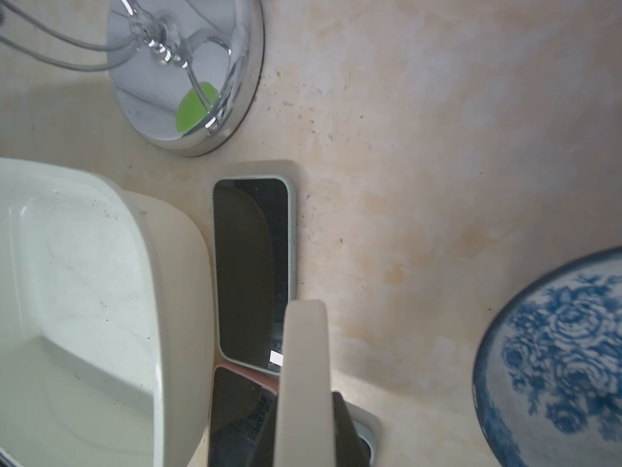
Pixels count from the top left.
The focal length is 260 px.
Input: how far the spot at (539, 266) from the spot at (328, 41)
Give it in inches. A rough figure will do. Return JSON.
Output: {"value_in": 7}
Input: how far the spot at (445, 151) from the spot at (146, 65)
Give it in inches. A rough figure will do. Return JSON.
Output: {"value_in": 9}
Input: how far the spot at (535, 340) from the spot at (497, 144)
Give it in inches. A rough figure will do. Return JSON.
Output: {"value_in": 4}
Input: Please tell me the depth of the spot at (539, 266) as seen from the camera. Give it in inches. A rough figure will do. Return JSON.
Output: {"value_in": 6}
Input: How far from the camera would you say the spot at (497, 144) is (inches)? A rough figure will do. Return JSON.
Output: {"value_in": 6}
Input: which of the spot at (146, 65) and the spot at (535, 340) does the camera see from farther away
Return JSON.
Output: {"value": "spot at (146, 65)"}
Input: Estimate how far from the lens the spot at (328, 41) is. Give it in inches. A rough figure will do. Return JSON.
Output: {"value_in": 7}
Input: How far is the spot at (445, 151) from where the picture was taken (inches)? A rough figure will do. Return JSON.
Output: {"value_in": 6}
